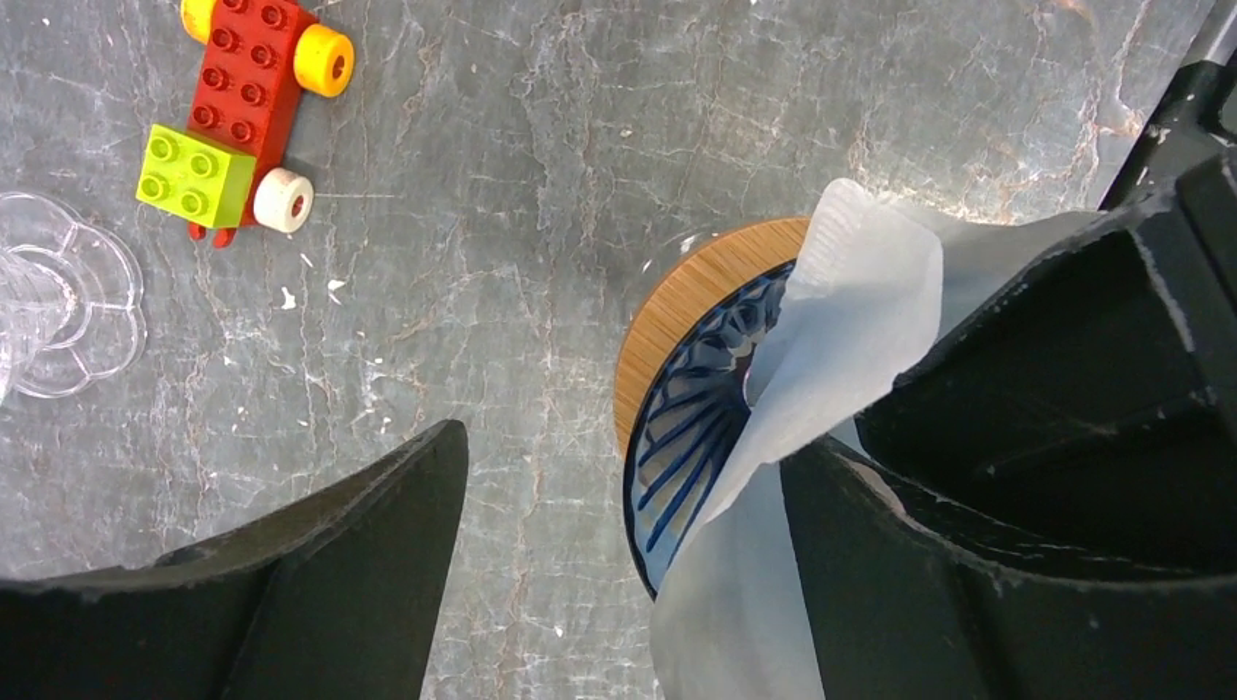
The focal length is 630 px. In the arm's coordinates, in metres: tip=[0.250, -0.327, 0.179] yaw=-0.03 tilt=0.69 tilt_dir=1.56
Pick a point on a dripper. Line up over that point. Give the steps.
Dripper: pixel (696, 416)
Going straight down, the gripper lands at: (622, 405)
Offset right in the picture ≈ 0.017 m
Offset up in the picture ≈ 0.009 m
Picture right, in the arm's axes = (cos(yaw), sin(yaw)) = (cos(-0.03), sin(-0.03)) = (1.000, -0.030)
Picture up, in the arm's axes = (-sin(yaw), cos(yaw)) = (0.030, 1.000)
Move = offset right * picture right + offset up * picture up = 0.017 * (1.000, -0.030) + 0.009 * (0.030, 1.000) = (0.017, 0.008) m
New position = tip + move = (0.250, -0.327) + (0.017, 0.008) = (0.267, -0.319) m
Length of the move = sqrt(0.017^2 + 0.008^2) = 0.019 m
Lined up before moving (within 0.02 m)? 0.019 < 0.02, so yes
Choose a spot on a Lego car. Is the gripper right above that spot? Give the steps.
Lego car: pixel (241, 117)
Going straight down, the gripper lands at: (622, 405)
Offset right in the picture ≈ -0.161 m
Offset up in the picture ≈ 0.094 m
Picture right, in the arm's axes = (cos(yaw), sin(yaw)) = (cos(-0.03), sin(-0.03)) = (1.000, -0.030)
Picture up, in the arm's axes = (-sin(yaw), cos(yaw)) = (0.030, 1.000)
Move = offset right * picture right + offset up * picture up = -0.161 * (1.000, -0.030) + 0.094 * (0.030, 1.000) = (-0.158, 0.099) m
New position = tip + move = (0.250, -0.327) + (-0.158, 0.099) = (0.092, -0.228) m
Length of the move = sqrt((-0.158)^2 + 0.099^2) = 0.186 m
Lined up (within 0.02 m)? 0.186 >= 0.02, so no
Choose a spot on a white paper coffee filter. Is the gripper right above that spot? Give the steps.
White paper coffee filter: pixel (817, 423)
Going straight down, the gripper lands at: (622, 405)
Offset right in the picture ≈ 0.034 m
Offset up in the picture ≈ 0.016 m, after correcting for the viewing angle (in raw pixels, the point is below the landing spot)
Picture right, in the arm's axes = (cos(yaw), sin(yaw)) = (cos(-0.03), sin(-0.03)) = (1.000, -0.030)
Picture up, in the arm's axes = (-sin(yaw), cos(yaw)) = (0.030, 1.000)
Move = offset right * picture right + offset up * picture up = 0.034 * (1.000, -0.030) + 0.016 * (0.030, 1.000) = (0.034, 0.015) m
New position = tip + move = (0.250, -0.327) + (0.034, 0.015) = (0.284, -0.312) m
Length of the move = sqrt(0.034^2 + 0.015^2) = 0.037 m
Lined up (within 0.02 m)? 0.037 >= 0.02, so no
